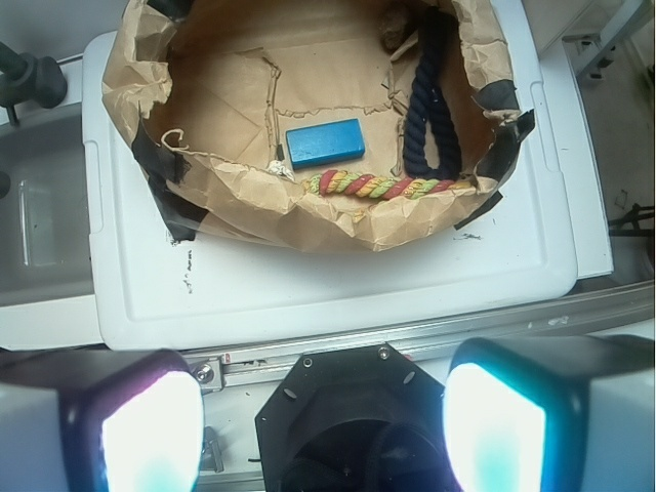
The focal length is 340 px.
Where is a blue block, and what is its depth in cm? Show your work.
Pixel: (329, 142)
Endpoints: (289, 150), (362, 137)
Apparent size = sqrt((362 - 289)^2 + (150 - 137)^2) = 74 px
True size ≈ 6.1 cm
Depth = focal length * true size / apparent size = 340 * 6.1 / 74 = 28.0 cm
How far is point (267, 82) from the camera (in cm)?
29.2
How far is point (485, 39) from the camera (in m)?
0.19
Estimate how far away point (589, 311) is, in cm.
27.1
